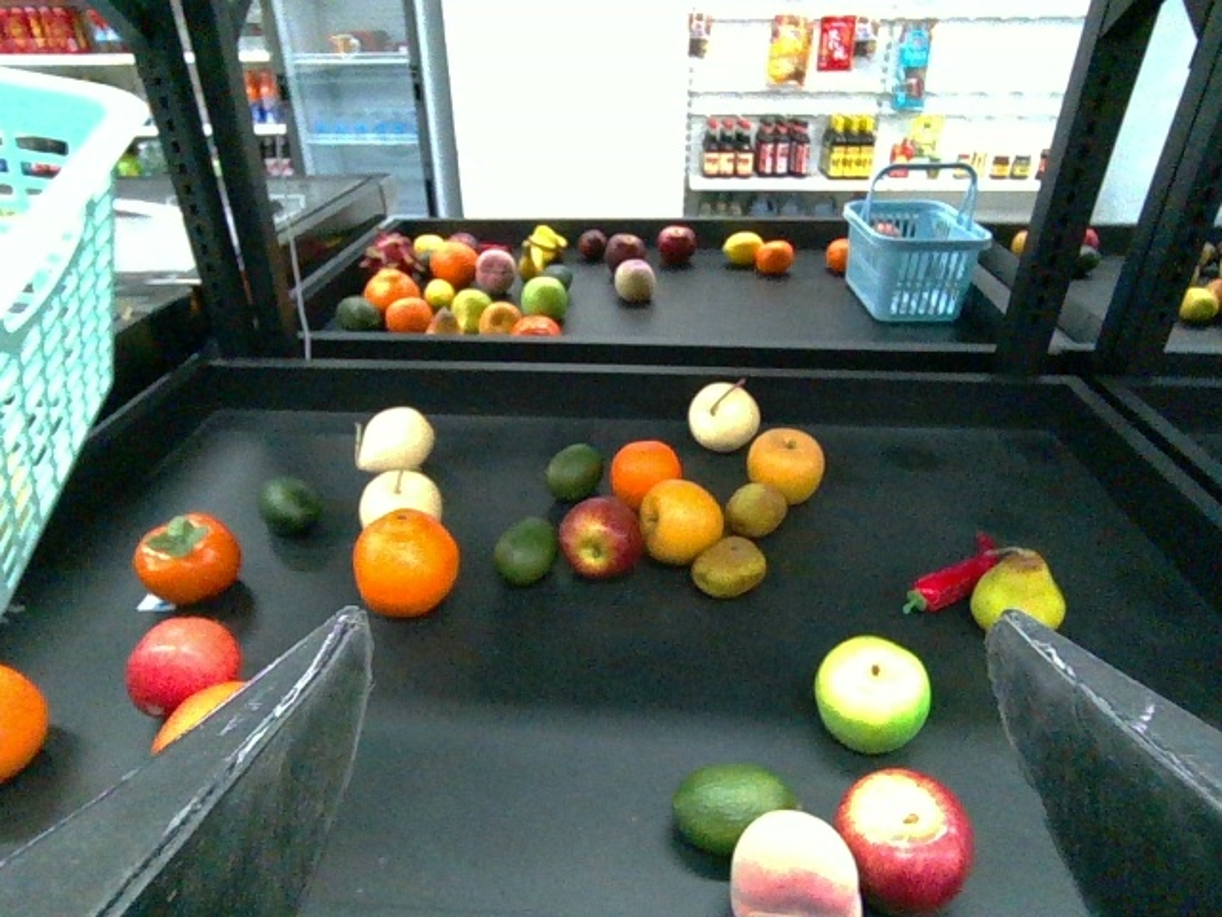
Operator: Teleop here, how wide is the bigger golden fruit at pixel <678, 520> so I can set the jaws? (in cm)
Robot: Approximately 8.6 centimetres
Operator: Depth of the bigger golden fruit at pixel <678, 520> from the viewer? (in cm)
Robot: Approximately 74.7 centimetres
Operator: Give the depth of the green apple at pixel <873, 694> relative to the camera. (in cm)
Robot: Approximately 56.1 centimetres
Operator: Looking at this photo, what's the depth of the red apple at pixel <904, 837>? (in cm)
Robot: Approximately 45.7 centimetres
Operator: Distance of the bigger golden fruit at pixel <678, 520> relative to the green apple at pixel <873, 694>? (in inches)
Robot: Approximately 10.0 inches
